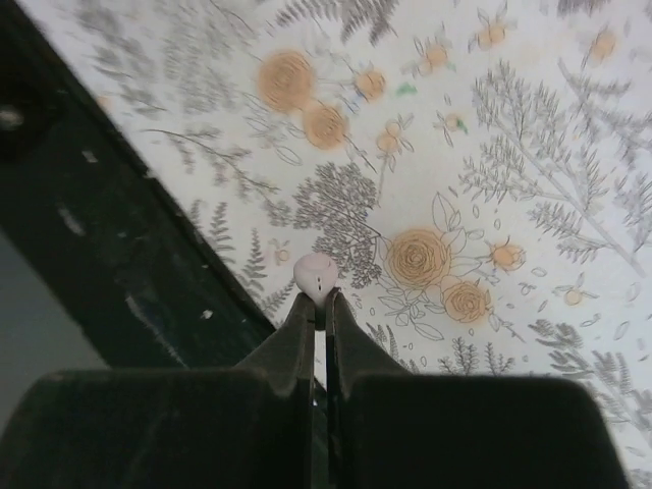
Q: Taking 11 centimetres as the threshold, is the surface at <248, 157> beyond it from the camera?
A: Yes.
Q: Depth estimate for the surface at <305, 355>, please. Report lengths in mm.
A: About 88 millimetres.
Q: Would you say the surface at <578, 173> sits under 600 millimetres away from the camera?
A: Yes.
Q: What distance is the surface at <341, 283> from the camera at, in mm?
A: About 273 millimetres.
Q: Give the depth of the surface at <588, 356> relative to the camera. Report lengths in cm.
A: About 24.9 centimetres.
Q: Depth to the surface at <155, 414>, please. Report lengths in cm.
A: About 3.1 centimetres.
